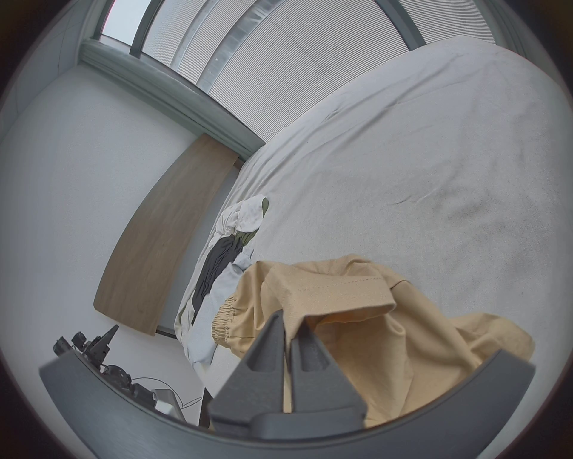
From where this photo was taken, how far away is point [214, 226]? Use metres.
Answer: 0.929
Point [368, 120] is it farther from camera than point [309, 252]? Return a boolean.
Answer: true
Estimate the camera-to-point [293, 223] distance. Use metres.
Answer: 0.363
